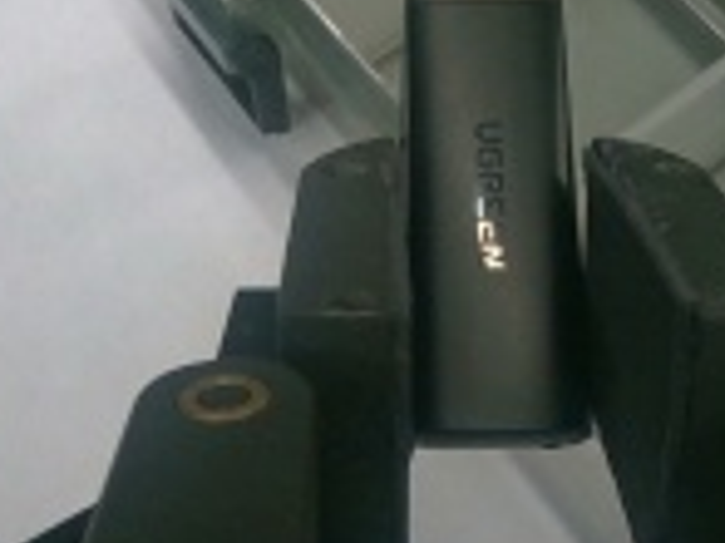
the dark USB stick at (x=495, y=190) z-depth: 0.102 m
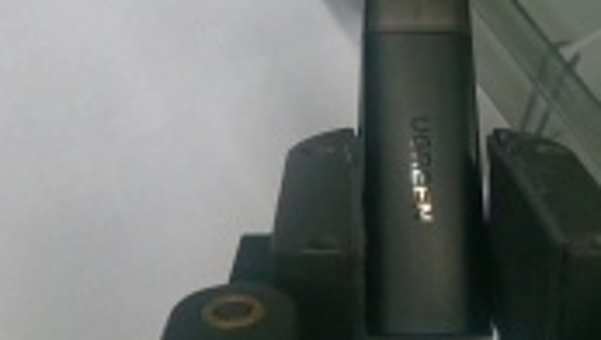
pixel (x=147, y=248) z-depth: 0.166 m
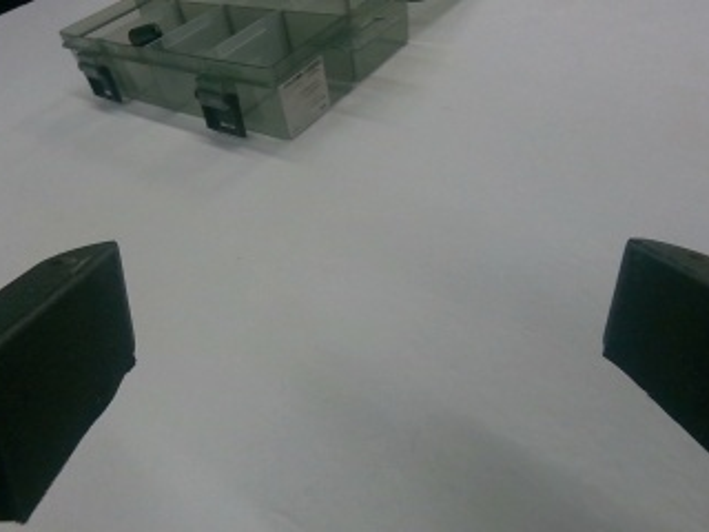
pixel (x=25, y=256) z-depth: 0.218 m
